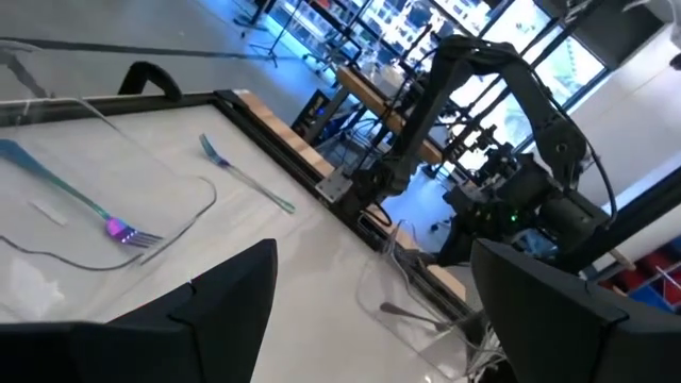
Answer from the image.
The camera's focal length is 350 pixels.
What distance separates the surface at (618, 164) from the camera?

roughly 303.2 cm

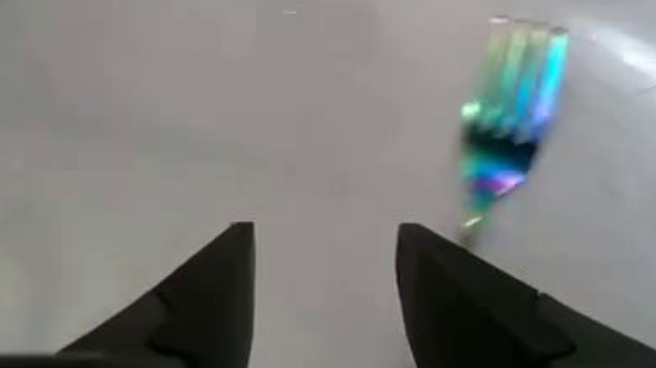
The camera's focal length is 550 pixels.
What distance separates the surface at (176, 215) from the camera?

roughly 24.4 cm

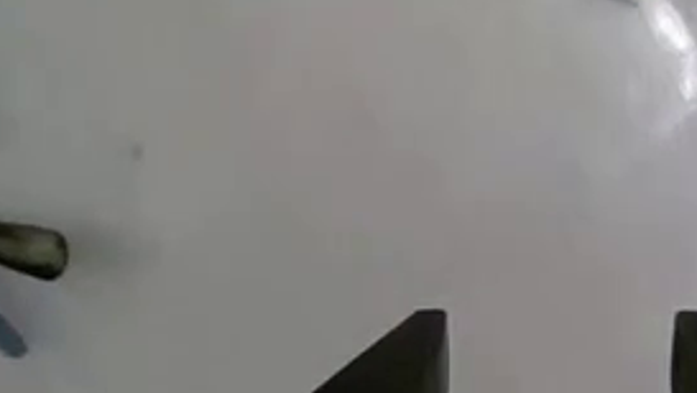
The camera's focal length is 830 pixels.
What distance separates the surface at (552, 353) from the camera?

roughly 29.2 cm

